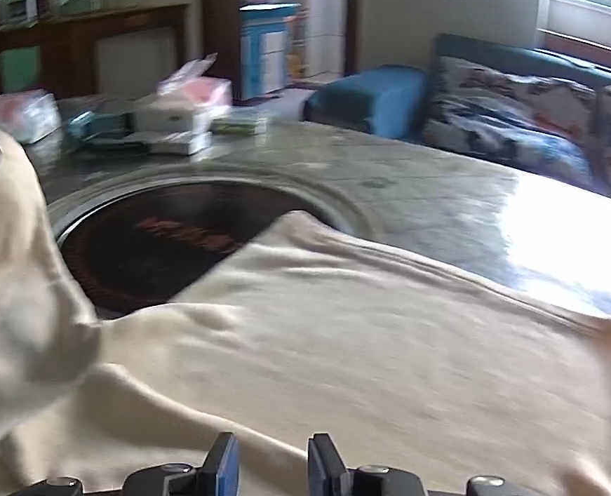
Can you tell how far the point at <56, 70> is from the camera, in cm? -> 236.6
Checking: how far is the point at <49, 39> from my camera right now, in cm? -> 213.5
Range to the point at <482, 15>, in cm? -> 186.9
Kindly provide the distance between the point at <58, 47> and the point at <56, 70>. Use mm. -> 175
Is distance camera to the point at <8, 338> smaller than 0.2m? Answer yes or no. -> No
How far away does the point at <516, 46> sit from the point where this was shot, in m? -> 1.862
